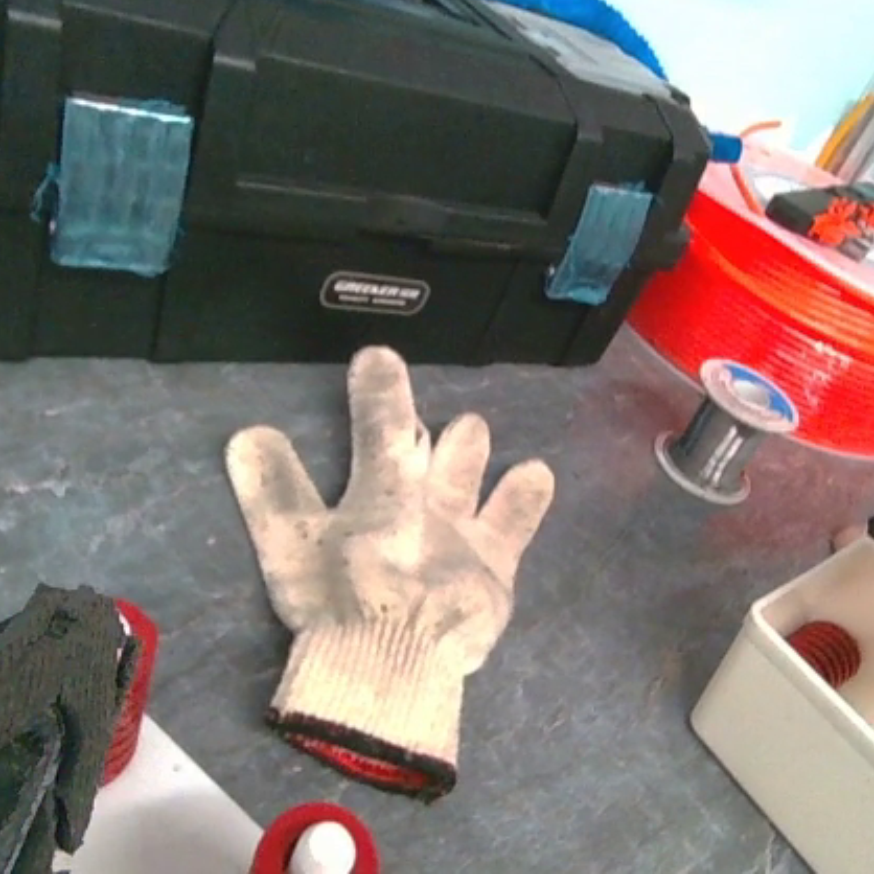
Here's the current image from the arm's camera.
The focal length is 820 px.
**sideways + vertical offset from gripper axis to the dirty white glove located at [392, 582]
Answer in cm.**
5.1cm to the left, 13.5cm down

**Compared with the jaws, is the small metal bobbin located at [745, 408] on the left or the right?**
right

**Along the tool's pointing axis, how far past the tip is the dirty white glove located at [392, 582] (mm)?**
179mm

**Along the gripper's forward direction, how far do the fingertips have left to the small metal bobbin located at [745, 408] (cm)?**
34.5cm

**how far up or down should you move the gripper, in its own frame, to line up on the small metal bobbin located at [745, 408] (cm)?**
14.5cm down

